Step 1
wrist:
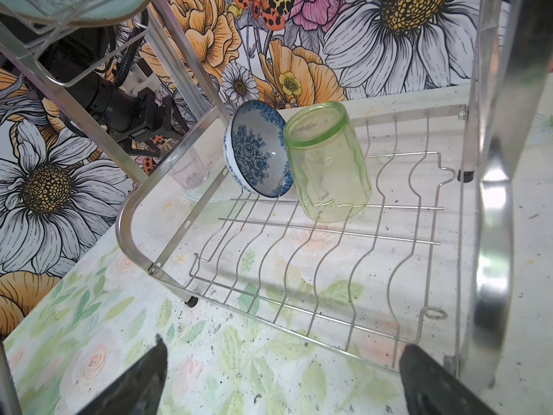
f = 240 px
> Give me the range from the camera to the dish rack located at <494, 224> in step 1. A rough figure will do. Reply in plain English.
The range from the camera to the dish rack located at <494, 224> in step 1 is 98 millimeters.
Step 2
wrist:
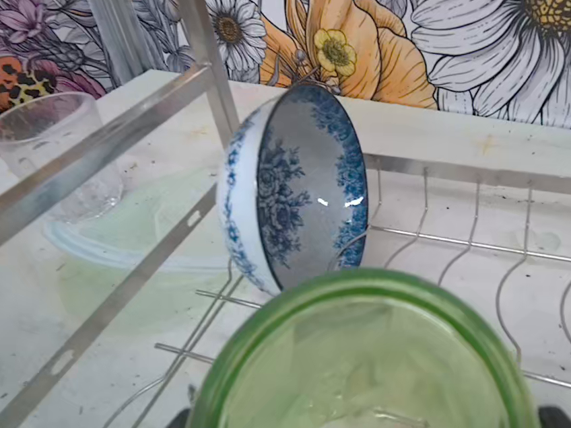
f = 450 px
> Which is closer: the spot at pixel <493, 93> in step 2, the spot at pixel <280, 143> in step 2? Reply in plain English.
Between the spot at pixel <493, 93> in step 2 and the spot at pixel <280, 143> in step 2, the one closer to the camera is the spot at pixel <280, 143> in step 2.
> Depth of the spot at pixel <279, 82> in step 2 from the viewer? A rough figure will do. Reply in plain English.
The distance between the lens and the spot at pixel <279, 82> in step 2 is 651 millimeters.
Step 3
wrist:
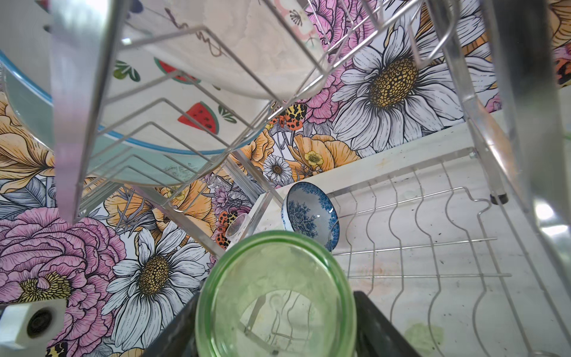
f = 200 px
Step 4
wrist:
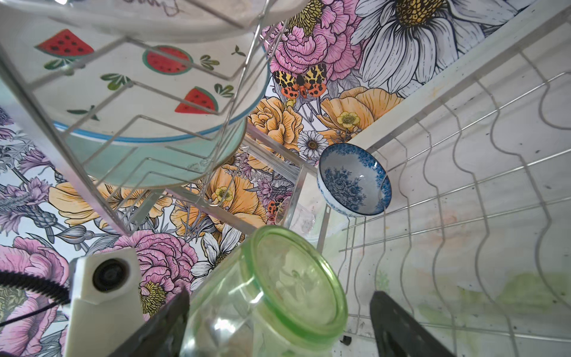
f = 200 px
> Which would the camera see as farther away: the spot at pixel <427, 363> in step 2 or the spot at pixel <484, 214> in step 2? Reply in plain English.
When the spot at pixel <427, 363> in step 2 and the spot at pixel <484, 214> in step 2 are compared by camera distance, the farther is the spot at pixel <484, 214> in step 2.
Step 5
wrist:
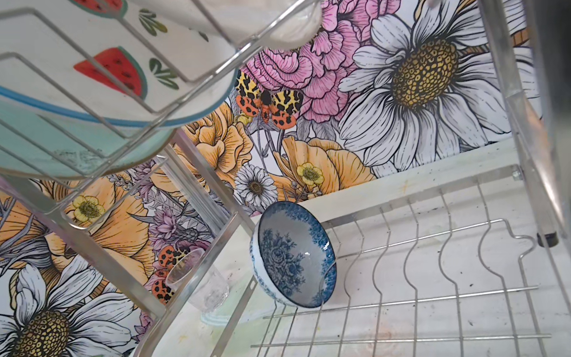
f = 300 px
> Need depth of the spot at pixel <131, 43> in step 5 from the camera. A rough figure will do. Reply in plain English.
The depth of the spot at pixel <131, 43> in step 5 is 197 millimeters.
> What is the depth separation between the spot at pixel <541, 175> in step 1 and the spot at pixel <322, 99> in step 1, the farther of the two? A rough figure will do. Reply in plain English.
The extra depth of the spot at pixel <322, 99> in step 1 over the spot at pixel <541, 175> in step 1 is 343 millimeters.
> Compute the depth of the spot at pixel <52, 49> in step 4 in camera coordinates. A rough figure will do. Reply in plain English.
From the lens, the spot at pixel <52, 49> in step 4 is about 154 millimeters away.
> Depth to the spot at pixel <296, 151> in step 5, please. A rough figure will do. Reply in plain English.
The camera sees the spot at pixel <296, 151> in step 5 at a depth of 664 millimeters.
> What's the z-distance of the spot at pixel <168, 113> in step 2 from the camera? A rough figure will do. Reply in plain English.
The distance between the lens and the spot at pixel <168, 113> in step 2 is 272 millimeters.
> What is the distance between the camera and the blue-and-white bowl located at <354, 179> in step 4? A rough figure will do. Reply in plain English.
From where the picture was taken, the blue-and-white bowl located at <354, 179> in step 4 is about 345 millimeters away.
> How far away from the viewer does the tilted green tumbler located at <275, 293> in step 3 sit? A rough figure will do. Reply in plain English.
The camera is separated from the tilted green tumbler located at <275, 293> in step 3 by 80 millimeters.
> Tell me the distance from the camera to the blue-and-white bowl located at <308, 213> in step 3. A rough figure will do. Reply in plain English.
From where the picture was taken, the blue-and-white bowl located at <308, 213> in step 3 is about 387 millimeters away.
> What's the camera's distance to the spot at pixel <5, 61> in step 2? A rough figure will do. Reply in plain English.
The distance between the lens and the spot at pixel <5, 61> in step 2 is 642 millimeters.
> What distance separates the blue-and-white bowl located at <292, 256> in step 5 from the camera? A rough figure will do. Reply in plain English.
Seen from the camera, the blue-and-white bowl located at <292, 256> in step 5 lies at a depth of 374 millimeters.
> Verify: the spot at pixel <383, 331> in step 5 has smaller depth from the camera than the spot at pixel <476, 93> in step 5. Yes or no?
Yes.
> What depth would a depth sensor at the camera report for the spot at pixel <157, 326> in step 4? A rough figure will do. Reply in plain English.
The image puts the spot at pixel <157, 326> in step 4 at a depth of 70 millimeters.
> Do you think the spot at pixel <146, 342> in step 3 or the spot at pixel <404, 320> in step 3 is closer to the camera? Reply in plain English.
Comparing how far the spot at pixel <146, 342> in step 3 and the spot at pixel <404, 320> in step 3 are from the camera, the nearer is the spot at pixel <404, 320> in step 3.
